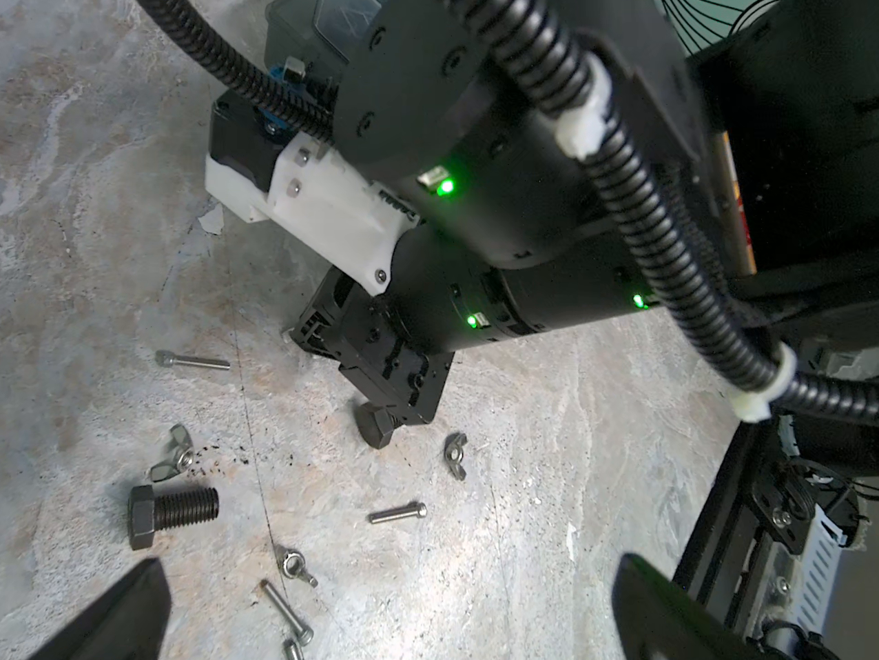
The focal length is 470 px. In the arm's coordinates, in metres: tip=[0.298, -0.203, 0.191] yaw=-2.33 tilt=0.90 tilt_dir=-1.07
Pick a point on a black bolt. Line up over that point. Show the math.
Black bolt: at (160, 512)
Going straight down, the gripper lands at: (274, 527)
Error right in the image ~ -0.056 m
Error up in the image ~ 0.009 m
Image right, in the arm's axes = (cos(yaw), sin(yaw)) = (cos(-2.33), sin(-2.33)) = (-0.688, -0.725)
Image up, in the arm's axes = (-sin(yaw), cos(yaw)) = (0.725, -0.688)
Move = error right * image right + error up * image up = -0.056 * (-0.688, -0.725) + 0.009 * (0.725, -0.688) = (0.045, 0.034) m
Target = tip + move = (0.298, -0.203) + (0.045, 0.034) = (0.343, -0.169) m
Length of the move = sqrt(0.045**2 + 0.034**2) = 0.056 m
Already lined up (within 0.02 m)? 0.056 >= 0.02, so no
